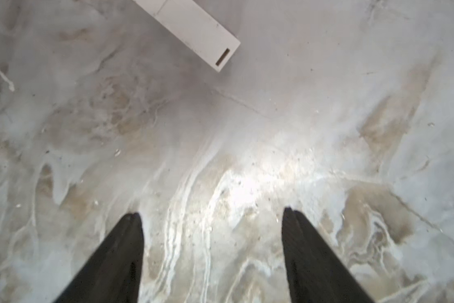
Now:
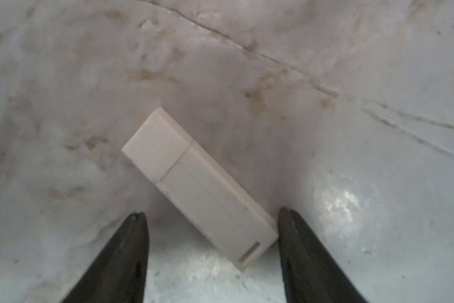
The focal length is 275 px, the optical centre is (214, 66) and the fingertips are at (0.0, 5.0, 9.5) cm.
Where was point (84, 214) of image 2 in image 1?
[88, 50]
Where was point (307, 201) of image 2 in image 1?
[249, 23]
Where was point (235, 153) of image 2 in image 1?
out of view
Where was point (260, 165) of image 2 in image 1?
[216, 0]
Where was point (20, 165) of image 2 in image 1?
[34, 16]
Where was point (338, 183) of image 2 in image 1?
[268, 8]
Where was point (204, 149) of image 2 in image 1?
out of view
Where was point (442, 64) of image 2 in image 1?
out of view
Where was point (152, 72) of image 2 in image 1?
out of view
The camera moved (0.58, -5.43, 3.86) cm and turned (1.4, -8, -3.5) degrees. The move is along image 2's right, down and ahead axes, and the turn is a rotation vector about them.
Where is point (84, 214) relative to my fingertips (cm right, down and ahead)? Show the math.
Same point in image 1: (88, 50)
Lens distortion: small
With the camera's turn undone = (88, 50) rotated by (-1.4, 8, 3.5) degrees = (133, 51)
Disparity in y = 51 − 214 = -163 px
Pixels from centre = 51 − 66 = -15 px
Depth = (focal length × move down − pixels from centre × move ahead) / disparity = (275 × (-5.43) − (-15) × 3.86) / (-163) = (-1493.25 − (-57.9)) / (-163) = -1435.35 / (-163) = 8.8 cm
Right of the camera ≈ -4.2 cm
Down from the camera ≈ 4.4 cm
Offset = (right, down, depth) − fingertips = (-4.2, 4.4, 8.8) − (0.0, 5.0, 9.5) = (-4.2, -0.6, -0.7) cm
Between the fingers? maybe
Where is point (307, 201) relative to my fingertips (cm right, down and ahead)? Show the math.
Same point in image 1: (249, 23)
Lens distortion: small
With the camera's turn undone = (249, 23) rotated by (-1.4, 8, 3.5) degrees = (291, 32)
Disparity in y = 32 − 201 = -169 px
Pixels from centre = 32 − 66 = -34 px
Depth = (focal length × move down − pixels from centre × move ahead) / disparity = (275 × (-5.43) − (-34) × 3.86) / (-169) = (-1493.25 − (-131.24)) / (-169) = -1362.01 / (-169) = 8.1 cm
Right of the camera ≈ 2.7 cm
Down from the camera ≈ 3.7 cm
Offset = (right, down, depth) − fingertips = (2.7, 3.7, 8.1) − (0.0, 5.0, 9.5) = (2.7, -1.3, -1.4) cm
Between the fingers? no
